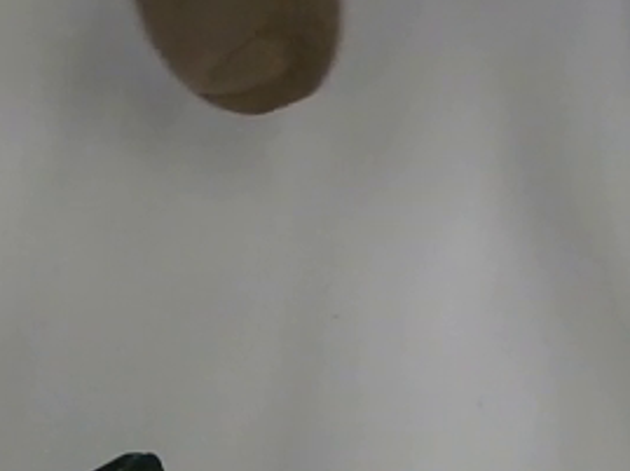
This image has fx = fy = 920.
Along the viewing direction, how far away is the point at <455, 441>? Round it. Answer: 44 cm
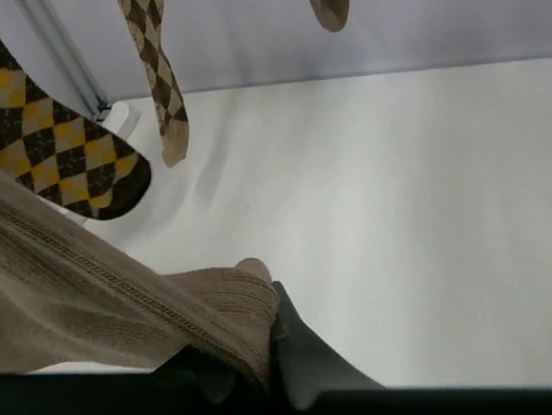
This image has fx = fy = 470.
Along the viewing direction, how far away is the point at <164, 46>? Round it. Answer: 66 cm
